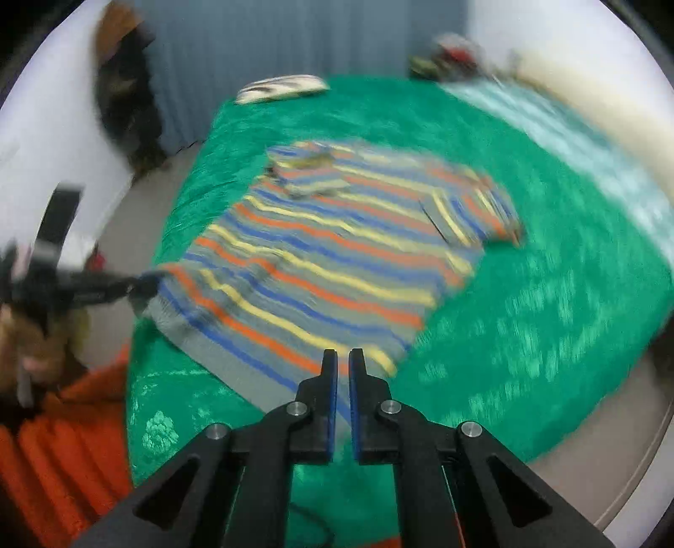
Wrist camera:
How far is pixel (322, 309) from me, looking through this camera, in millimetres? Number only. 259
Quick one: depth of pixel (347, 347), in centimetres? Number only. 23.1
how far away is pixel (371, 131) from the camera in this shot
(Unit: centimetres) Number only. 56.0
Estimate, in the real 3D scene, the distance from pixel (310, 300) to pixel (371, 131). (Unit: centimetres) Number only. 50.7
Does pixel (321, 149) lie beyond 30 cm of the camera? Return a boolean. true
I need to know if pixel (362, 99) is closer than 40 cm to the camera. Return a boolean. false
